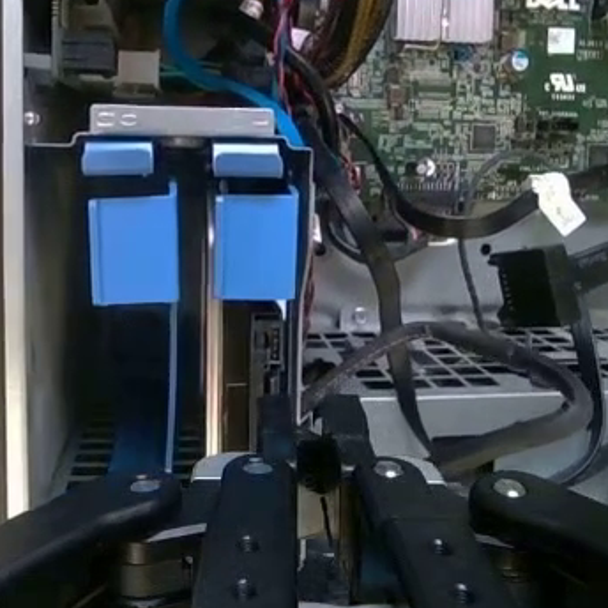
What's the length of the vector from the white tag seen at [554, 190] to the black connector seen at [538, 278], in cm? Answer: 10.3 centimetres
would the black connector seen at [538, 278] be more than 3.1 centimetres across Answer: no
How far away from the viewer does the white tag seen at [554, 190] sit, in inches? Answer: 8.4 inches
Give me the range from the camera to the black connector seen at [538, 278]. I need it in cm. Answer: 12.2 centimetres
